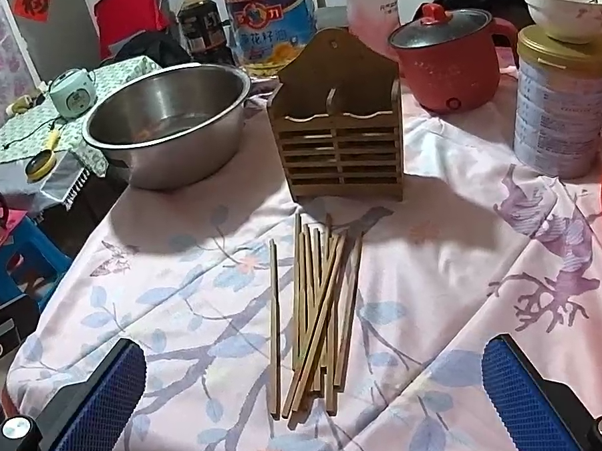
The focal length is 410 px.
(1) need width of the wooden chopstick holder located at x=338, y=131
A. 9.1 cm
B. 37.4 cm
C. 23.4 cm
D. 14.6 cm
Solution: D
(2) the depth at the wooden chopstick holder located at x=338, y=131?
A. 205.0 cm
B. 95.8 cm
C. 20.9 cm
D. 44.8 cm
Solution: D
